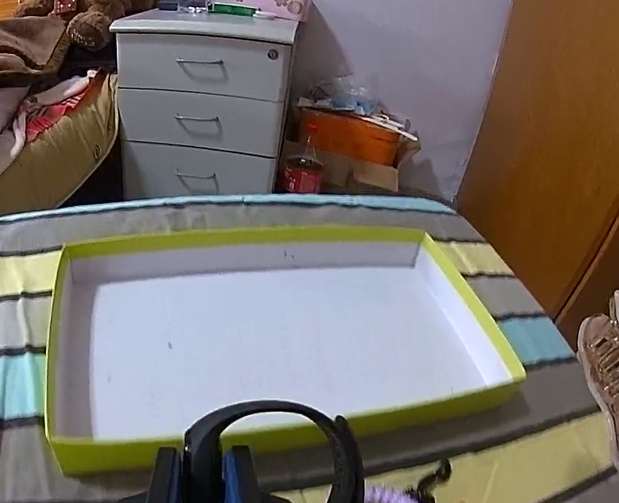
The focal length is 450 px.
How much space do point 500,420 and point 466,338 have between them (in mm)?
67

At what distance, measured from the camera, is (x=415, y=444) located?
0.236m

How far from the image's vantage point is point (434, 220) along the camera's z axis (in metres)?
0.458

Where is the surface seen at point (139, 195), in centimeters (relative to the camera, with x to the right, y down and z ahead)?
(-42.9, -15.6, 110.0)

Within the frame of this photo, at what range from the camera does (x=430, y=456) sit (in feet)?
0.760

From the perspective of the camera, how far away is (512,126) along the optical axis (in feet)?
3.671

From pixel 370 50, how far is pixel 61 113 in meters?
0.923

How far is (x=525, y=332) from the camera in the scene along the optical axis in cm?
34.6

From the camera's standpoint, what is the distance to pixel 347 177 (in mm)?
1256

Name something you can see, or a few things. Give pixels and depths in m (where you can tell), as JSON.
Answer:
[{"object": "black bangle", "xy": [343, 463]}, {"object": "yellow-green tray", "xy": [468, 301], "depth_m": 0.315}]

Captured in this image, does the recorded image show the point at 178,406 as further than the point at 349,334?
No

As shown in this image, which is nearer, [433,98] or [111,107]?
[111,107]

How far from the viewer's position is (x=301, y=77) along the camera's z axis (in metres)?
1.355

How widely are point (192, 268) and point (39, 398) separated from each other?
139mm

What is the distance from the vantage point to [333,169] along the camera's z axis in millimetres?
1245

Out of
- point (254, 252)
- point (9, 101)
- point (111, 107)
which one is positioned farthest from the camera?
point (111, 107)

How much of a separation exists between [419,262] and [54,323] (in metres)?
0.279

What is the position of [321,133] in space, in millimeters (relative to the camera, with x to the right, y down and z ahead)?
(44, -329, 1234)
